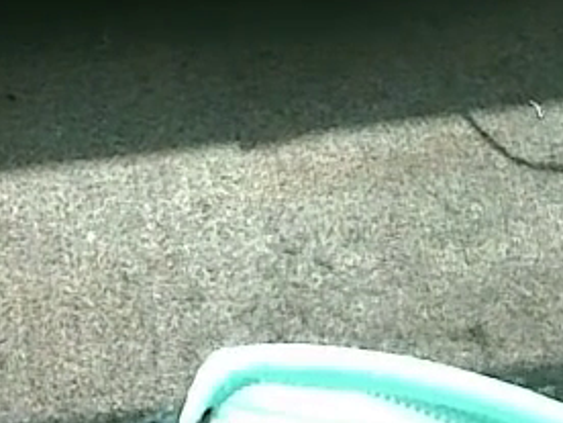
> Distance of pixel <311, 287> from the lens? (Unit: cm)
28.6 cm
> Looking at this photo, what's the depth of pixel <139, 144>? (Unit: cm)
29.9 cm
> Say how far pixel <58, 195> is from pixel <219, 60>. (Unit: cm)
6.8 cm
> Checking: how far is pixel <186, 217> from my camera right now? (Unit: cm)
29.3 cm
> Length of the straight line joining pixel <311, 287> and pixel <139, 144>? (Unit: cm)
7.2 cm
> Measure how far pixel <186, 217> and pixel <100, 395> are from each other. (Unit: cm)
6.2 cm
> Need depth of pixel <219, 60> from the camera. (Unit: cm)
30.7 cm
